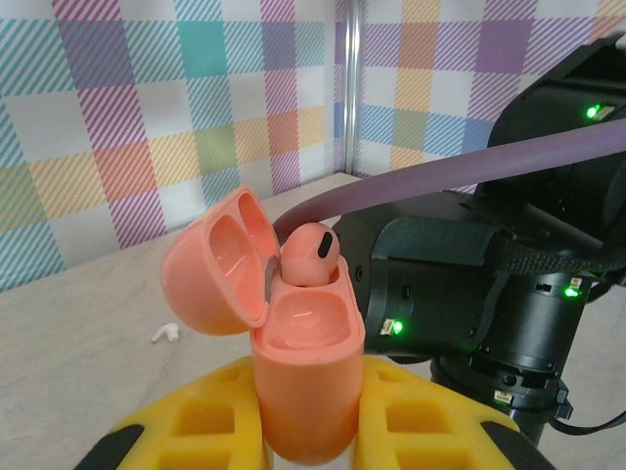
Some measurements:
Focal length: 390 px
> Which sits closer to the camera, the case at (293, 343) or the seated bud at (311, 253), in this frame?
The case
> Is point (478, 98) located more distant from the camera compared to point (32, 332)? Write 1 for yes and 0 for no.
1
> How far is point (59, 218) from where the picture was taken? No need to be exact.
58 cm
